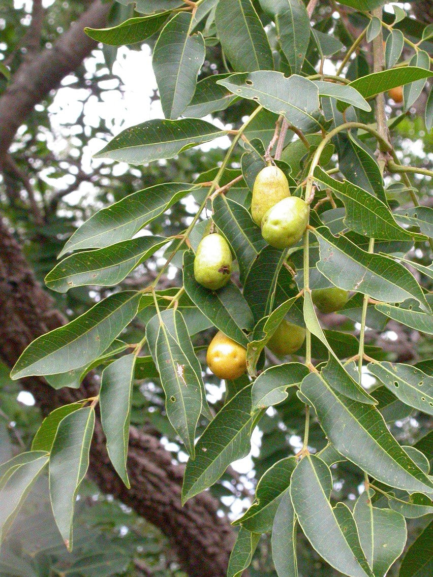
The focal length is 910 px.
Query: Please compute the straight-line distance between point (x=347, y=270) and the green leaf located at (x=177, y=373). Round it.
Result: 10cm
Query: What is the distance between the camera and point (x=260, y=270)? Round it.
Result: 49cm
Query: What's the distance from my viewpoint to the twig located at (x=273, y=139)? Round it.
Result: 49cm
